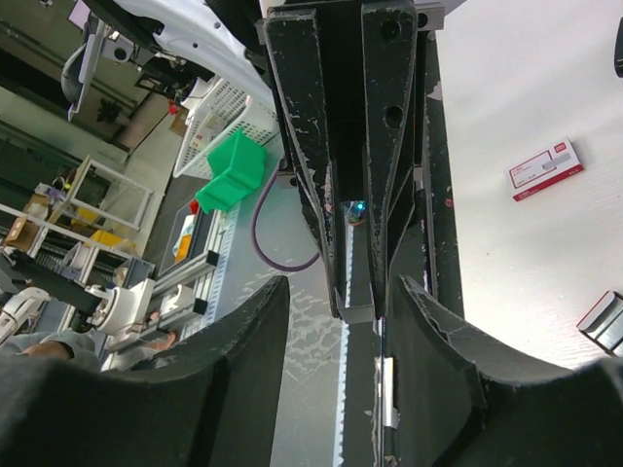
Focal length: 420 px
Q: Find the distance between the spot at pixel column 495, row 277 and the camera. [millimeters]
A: 399 mm
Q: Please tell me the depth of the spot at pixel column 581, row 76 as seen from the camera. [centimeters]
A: 41.7 cm
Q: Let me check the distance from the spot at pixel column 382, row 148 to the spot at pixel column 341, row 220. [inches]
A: 1.3 in
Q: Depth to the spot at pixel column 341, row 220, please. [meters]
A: 0.175 m
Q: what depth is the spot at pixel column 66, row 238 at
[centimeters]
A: 360.4 cm
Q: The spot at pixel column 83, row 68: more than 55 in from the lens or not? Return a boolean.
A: false
